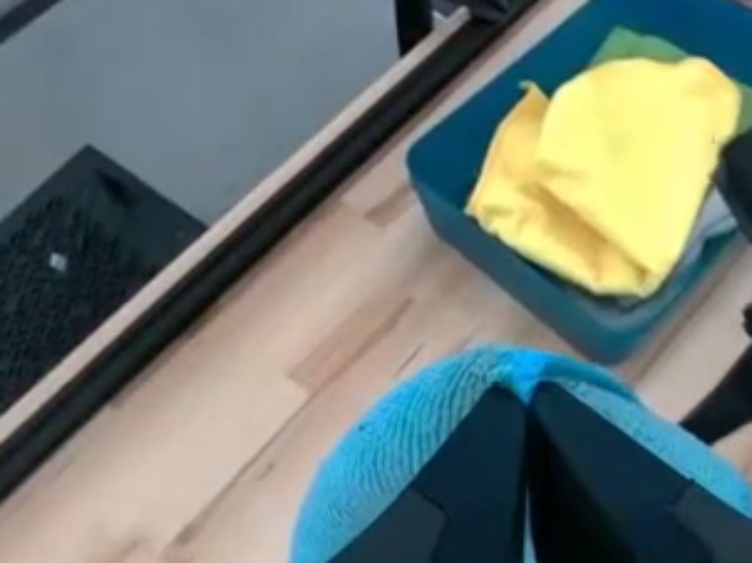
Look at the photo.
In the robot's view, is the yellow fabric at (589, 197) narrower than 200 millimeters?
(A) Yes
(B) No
A
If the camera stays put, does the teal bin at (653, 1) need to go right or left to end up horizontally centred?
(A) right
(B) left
B
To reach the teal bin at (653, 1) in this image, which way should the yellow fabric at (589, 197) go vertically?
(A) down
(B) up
B
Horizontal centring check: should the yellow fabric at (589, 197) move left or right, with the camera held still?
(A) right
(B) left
B
